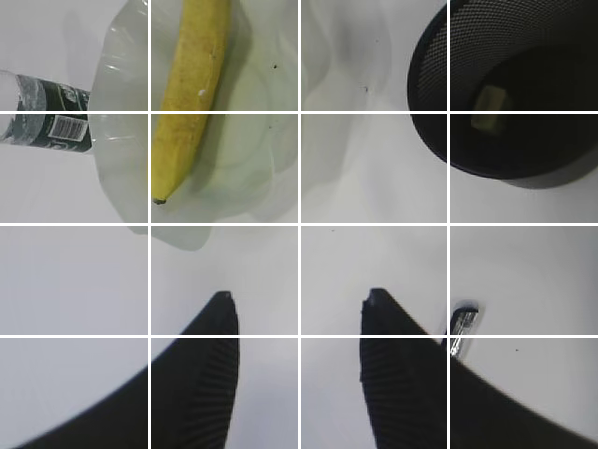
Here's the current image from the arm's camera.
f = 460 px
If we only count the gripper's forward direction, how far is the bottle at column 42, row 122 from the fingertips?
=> about 29.9 cm
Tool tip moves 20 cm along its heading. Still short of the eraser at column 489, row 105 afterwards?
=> no
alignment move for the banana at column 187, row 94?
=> left by 8.2 cm, up by 0.3 cm
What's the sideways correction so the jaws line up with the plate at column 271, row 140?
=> left by 1.5 cm
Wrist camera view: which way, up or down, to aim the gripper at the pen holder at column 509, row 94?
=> up
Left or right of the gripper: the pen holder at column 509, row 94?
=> right
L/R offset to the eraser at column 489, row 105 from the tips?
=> right by 10.5 cm
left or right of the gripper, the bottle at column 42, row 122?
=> left
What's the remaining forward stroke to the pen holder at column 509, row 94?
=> about 16.4 cm
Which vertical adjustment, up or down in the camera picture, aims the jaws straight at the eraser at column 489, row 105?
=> up
